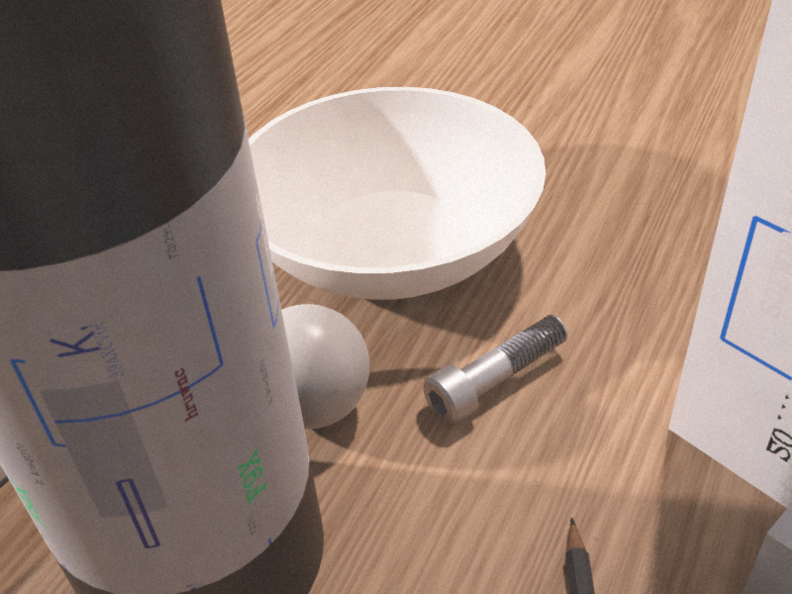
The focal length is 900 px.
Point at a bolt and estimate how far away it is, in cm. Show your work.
Pixel: (489, 370)
Endpoints: (430, 407), (565, 326)
Size in the image = √((565 − 430)² + (407 − 326)²) = 157 px
Physical size ≈ 5.8 cm
Distance from the camera = focal length × physical size / size in the image = 900 × 5.8 / 157 = 33.2 cm
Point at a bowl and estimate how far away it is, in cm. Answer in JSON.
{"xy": [393, 189], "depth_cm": 41.0}
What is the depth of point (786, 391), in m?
0.259
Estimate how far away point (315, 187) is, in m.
0.402
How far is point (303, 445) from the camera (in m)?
0.247
